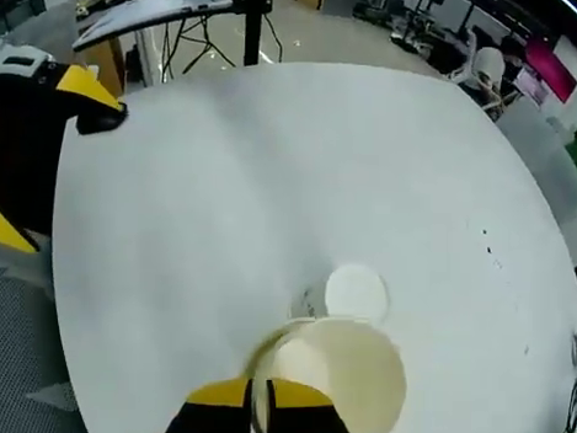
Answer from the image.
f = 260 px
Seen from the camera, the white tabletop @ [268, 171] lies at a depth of 323 mm.
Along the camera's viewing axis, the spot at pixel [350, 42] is 2511 mm out.
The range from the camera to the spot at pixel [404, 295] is 272 mm.
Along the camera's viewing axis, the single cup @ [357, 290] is 176 mm out.
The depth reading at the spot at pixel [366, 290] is 177 mm.
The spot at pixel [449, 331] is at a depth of 260 mm.
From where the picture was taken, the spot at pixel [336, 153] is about 367 mm away.
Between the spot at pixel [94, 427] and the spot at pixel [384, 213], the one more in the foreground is the spot at pixel [94, 427].
